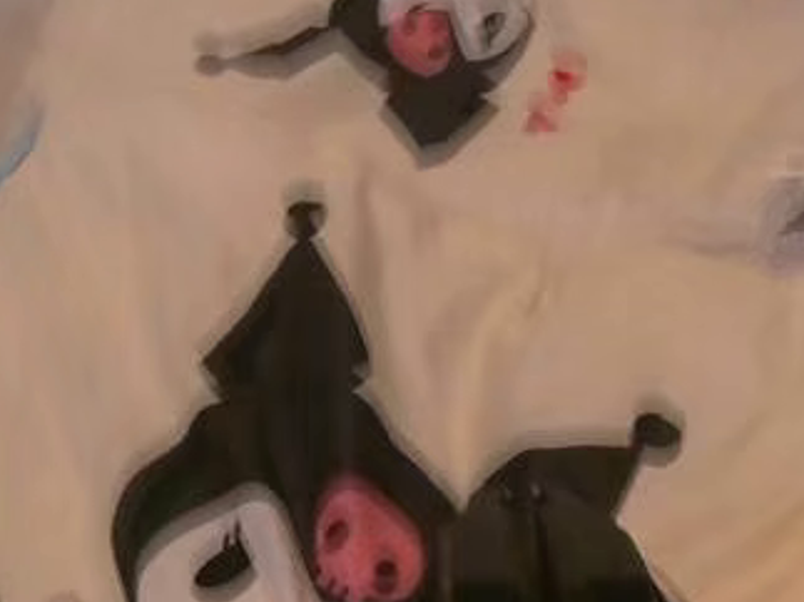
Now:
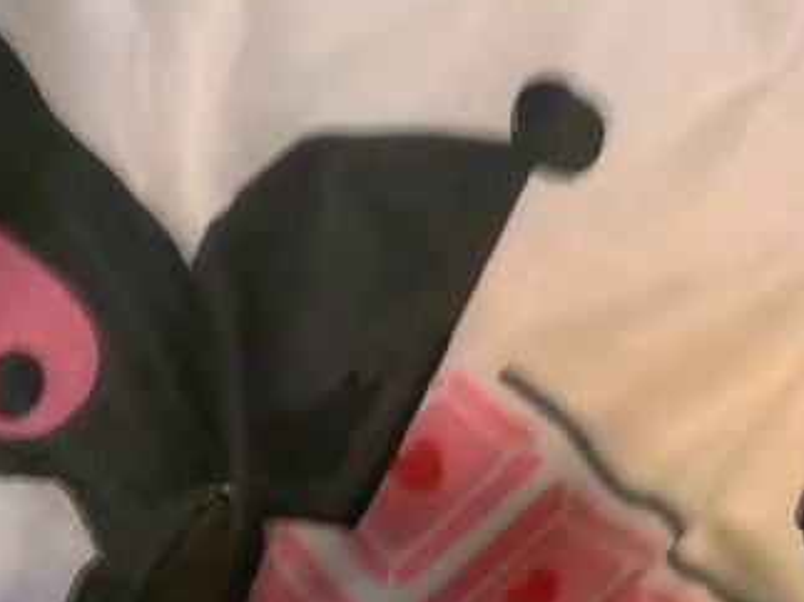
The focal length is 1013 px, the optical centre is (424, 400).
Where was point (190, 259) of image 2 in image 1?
[461, 512]
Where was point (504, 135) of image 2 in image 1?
[626, 442]
